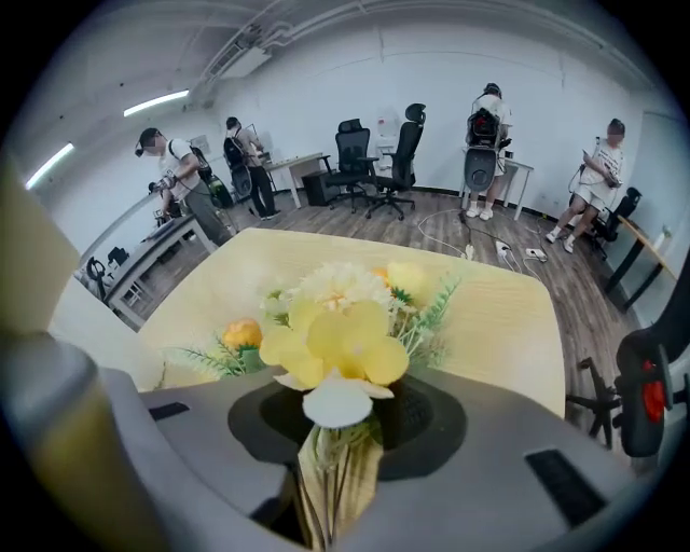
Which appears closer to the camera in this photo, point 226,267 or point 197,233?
point 226,267

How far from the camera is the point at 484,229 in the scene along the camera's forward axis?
5.266 feet

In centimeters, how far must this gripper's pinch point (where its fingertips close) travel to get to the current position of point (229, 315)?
20.5

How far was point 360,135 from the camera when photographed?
6.201 ft

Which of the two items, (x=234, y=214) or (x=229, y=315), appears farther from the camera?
(x=234, y=214)

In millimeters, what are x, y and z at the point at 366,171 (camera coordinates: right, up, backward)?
(253, 1477, -2052)

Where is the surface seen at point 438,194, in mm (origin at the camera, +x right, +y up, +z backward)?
(1518, 1398, -2383)

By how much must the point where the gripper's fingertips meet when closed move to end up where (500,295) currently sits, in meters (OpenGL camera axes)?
(0.215, 0.028, -0.068)

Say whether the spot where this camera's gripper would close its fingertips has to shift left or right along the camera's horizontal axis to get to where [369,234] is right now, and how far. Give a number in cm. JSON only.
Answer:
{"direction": "right", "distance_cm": 24.2}

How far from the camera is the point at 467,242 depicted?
58.16 inches

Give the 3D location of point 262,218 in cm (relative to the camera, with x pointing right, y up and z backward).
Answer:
(-158.6, 110.5, -275.3)

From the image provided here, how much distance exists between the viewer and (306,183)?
8.183 ft

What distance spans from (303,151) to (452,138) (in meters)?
2.867

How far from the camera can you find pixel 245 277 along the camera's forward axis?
0.270 metres

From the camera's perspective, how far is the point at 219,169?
3488 mm

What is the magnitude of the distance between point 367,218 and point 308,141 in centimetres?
240.0

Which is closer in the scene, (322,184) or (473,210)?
(473,210)

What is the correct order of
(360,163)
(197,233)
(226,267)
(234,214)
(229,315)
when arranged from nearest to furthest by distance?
(229,315), (226,267), (197,233), (360,163), (234,214)

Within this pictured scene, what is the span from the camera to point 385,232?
1749 mm

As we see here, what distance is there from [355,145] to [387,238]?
1599 millimetres

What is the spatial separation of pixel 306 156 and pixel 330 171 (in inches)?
34.19

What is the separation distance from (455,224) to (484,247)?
0.481 metres

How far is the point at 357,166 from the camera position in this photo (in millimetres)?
2207

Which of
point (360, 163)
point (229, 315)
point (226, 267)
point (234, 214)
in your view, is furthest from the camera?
point (234, 214)

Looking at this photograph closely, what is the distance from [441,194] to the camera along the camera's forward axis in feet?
7.795

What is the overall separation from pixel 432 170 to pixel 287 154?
3.134m
